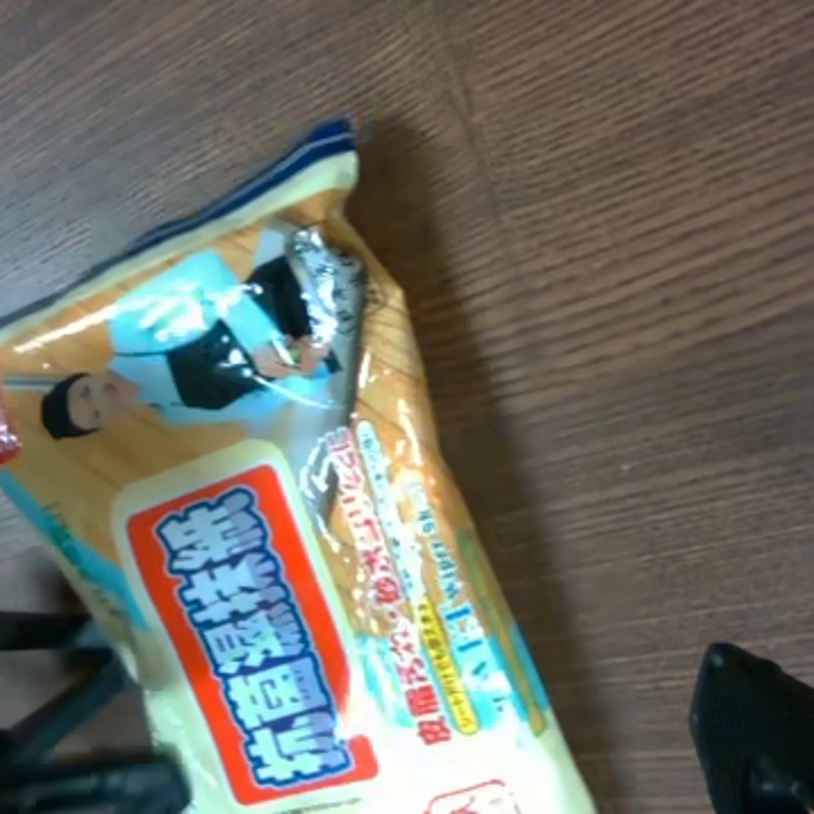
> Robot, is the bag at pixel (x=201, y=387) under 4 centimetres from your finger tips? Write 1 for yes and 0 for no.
0
